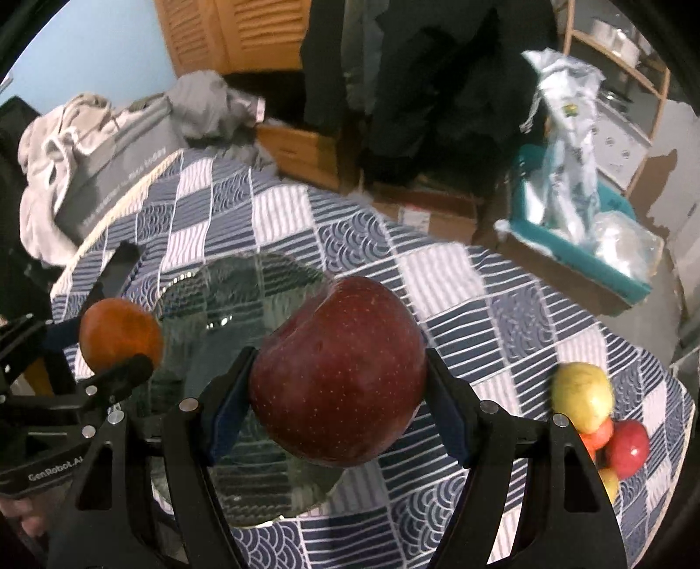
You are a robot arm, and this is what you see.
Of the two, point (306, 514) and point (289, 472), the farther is point (289, 472).
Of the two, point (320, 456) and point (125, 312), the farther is point (125, 312).
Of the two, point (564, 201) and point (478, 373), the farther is point (564, 201).
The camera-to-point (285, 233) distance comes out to 31 cm.
